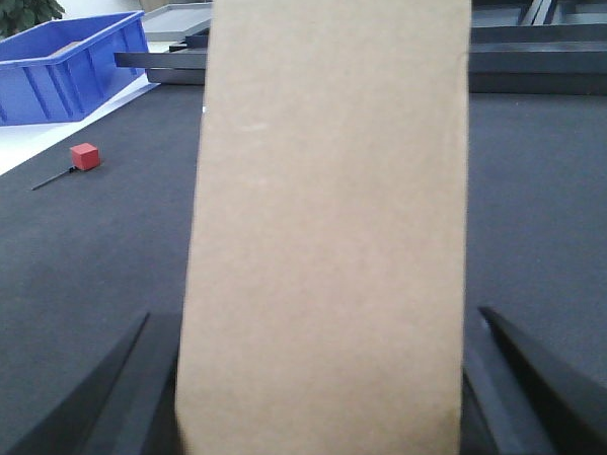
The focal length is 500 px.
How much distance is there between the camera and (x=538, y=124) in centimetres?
82.7

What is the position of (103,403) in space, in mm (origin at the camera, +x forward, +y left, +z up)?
(81, 31, -28)

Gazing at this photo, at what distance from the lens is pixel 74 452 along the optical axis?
0.07 meters

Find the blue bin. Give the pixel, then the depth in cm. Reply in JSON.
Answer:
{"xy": [59, 66], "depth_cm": 116.6}

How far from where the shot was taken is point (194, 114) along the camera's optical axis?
3.522ft

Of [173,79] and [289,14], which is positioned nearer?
[289,14]

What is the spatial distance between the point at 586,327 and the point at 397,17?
483mm

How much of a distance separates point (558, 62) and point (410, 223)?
93.7 centimetres

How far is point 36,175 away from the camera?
3.074 feet

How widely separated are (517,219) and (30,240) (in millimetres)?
678

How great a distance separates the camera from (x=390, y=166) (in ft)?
0.28

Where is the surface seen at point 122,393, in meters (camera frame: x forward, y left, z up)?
(0.083, 0.029, -0.027)

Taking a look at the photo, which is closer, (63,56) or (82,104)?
(63,56)

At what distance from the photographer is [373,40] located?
8.7 centimetres

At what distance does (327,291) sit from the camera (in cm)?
8.6

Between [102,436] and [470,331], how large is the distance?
65 millimetres

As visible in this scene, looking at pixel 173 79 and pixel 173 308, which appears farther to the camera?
pixel 173 79

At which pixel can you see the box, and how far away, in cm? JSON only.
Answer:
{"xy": [327, 223], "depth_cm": 8.7}

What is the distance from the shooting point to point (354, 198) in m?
0.09
